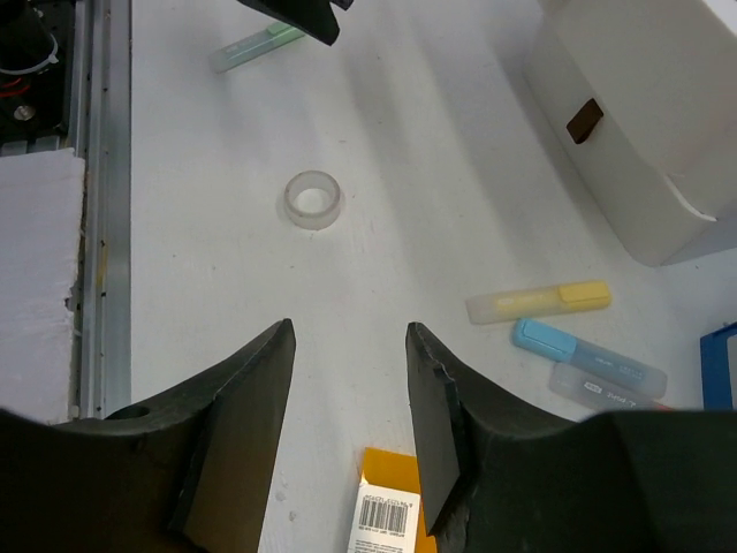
Determine whether the spot at <58, 462> is positioned farther from the camera than the orange folder seen at <386, 464>.
Options: No | Yes
Answer:
No
Which of the spot at <180, 351> and the spot at <120, 92> is at the front, depth-wise?
Options: the spot at <180, 351> | the spot at <120, 92>
Answer:
the spot at <180, 351>
Along the viewing direction, how far away is the spot at <430, 456>?
Options: 95 millimetres | 30 millimetres | 17 millimetres | 53 millimetres
Answer:
95 millimetres
I wonder if the spot at <623, 96> is further away from the camera than the spot at <339, 445>.
Options: No | Yes
Answer:
No
How much distance separates the camera from the spot at <363, 502>?
Options: 205 millimetres | 296 millimetres
Answer:
296 millimetres
what's the real distance the orange folder seen at <386, 464> to the spot at <180, 351>
Options: 179 millimetres | 89 millimetres | 44 millimetres
Answer:
179 millimetres
How far would I have to move to get from the spot at <120, 92> to the spot at <430, 456> in a straight line?
Options: 1060 millimetres | 374 millimetres | 529 millimetres | 749 millimetres
Answer:
529 millimetres
